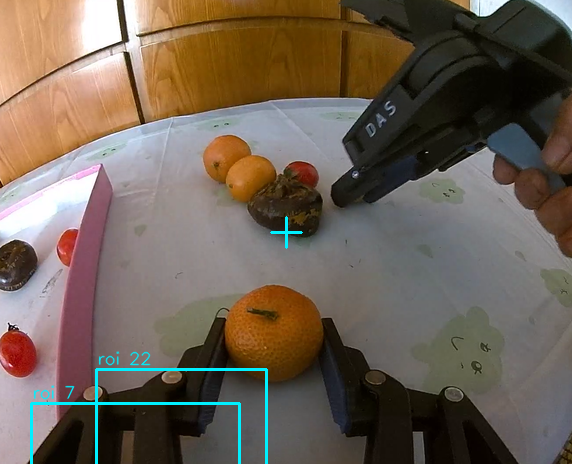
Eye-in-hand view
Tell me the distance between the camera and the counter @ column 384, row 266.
15.8 centimeters.

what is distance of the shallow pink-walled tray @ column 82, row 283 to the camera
11.7 centimeters.

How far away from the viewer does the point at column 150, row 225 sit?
18.7 centimeters.

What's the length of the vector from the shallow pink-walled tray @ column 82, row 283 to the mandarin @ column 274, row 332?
11.4 centimeters.

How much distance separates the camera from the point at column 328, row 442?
8.2 centimeters.

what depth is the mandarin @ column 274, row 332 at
9.2 centimeters.

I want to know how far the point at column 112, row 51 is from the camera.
31.1 centimeters.

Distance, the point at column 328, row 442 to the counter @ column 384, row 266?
10.7 centimeters.

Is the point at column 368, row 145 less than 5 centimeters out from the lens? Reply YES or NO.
NO.

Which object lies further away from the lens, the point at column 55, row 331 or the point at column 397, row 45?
The point at column 397, row 45.

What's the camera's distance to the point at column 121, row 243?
17.0 centimeters.

